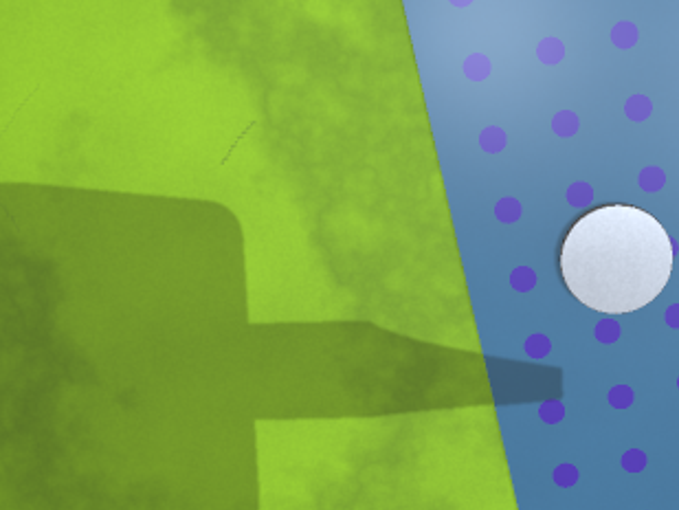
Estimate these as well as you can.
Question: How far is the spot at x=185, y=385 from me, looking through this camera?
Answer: 21.8 cm

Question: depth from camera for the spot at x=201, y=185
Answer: 20.6 cm

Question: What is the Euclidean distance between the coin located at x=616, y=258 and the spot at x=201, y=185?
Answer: 8.3 cm

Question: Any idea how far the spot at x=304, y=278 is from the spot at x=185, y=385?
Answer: 3.4 cm

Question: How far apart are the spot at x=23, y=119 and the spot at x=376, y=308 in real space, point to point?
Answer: 7.8 cm

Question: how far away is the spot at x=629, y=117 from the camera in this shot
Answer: 19.3 cm

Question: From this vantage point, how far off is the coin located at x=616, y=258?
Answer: 19.9 cm

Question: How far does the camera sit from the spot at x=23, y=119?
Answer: 20.6 cm

